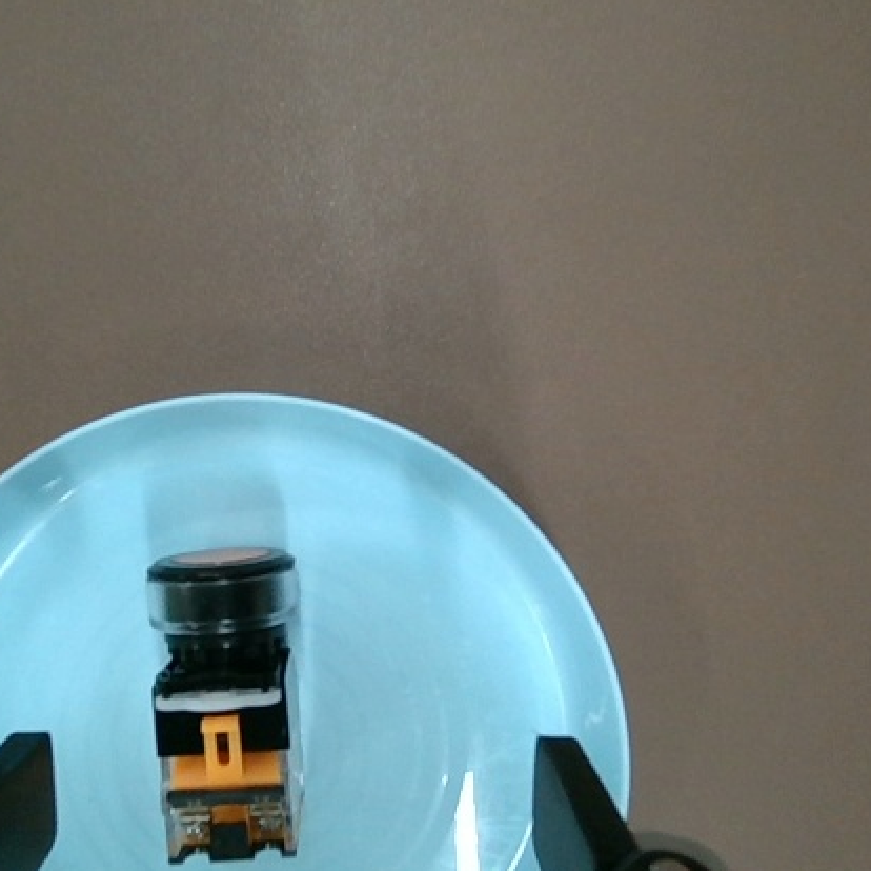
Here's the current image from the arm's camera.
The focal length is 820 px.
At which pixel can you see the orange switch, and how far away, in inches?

(224,707), 7.0 in

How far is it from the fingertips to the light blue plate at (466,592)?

2.7 in

